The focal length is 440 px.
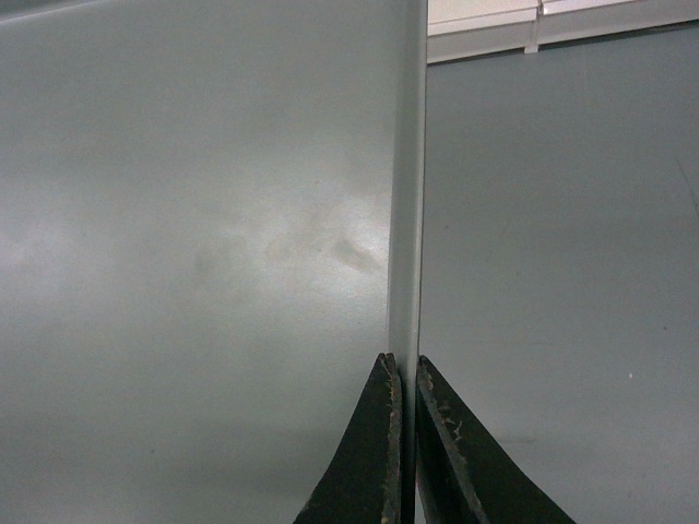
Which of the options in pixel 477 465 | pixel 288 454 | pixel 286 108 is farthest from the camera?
pixel 286 108

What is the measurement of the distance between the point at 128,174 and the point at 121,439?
0.083 meters

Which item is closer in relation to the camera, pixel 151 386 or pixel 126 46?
pixel 151 386

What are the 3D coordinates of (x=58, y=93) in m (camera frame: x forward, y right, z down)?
(0.163, -0.112, -0.067)

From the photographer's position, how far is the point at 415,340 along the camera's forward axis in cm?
9.4

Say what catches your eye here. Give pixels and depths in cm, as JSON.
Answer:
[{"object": "tray", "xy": [196, 218], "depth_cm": 13.0}]

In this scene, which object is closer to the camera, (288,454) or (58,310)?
(288,454)

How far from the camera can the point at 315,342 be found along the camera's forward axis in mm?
111

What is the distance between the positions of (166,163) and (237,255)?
0.148 feet

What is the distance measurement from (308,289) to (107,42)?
132mm

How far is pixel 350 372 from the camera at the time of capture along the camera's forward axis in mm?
111

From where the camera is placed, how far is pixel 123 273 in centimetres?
13.4

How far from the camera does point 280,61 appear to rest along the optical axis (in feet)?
0.469

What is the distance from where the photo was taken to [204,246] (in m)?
0.126

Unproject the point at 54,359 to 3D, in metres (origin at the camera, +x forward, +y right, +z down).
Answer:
(0.134, -0.093, 0.027)

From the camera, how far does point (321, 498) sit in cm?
6.1

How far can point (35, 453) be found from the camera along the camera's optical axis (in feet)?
0.427

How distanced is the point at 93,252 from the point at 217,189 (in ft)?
0.156
